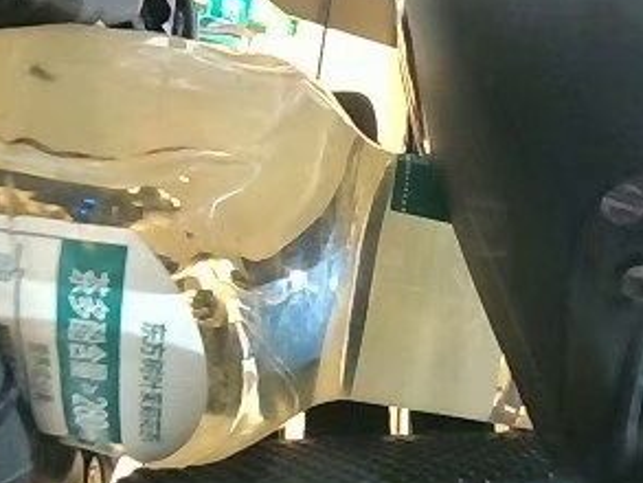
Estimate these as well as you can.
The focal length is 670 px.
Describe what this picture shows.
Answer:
A close-up of a shiny gold package with a white and green label bearing Asian characters, lying sideways beside dark gripper parts, with a dark textured surface below.
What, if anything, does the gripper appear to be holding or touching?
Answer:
A shiny gold plastic package
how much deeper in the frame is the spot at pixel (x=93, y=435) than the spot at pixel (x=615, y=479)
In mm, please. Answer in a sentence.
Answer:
Depth difference is 28mm.
